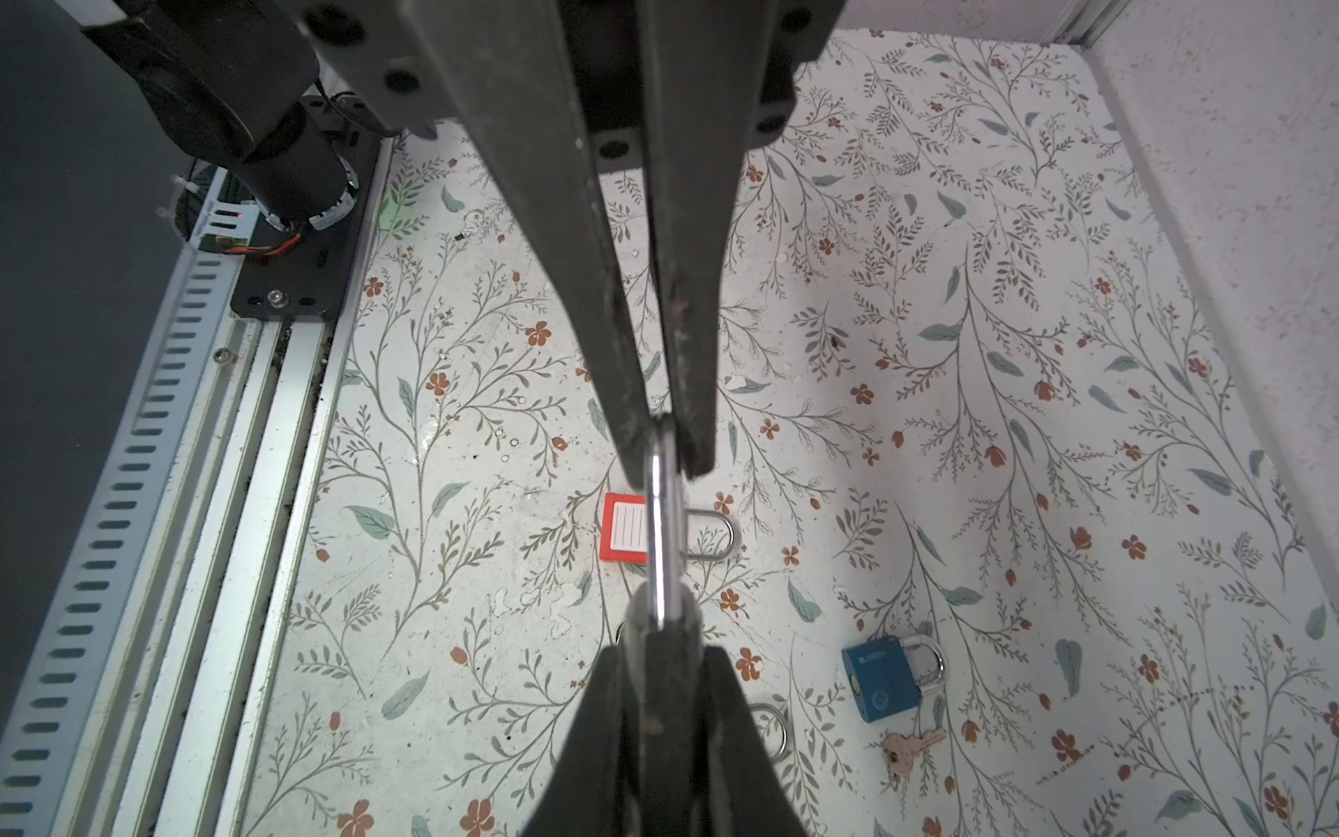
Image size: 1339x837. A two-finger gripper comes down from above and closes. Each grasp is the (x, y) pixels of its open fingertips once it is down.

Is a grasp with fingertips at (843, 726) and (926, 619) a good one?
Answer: No

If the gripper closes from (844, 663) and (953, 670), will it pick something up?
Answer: No

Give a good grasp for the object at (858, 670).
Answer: [[879, 614], [916, 723]]

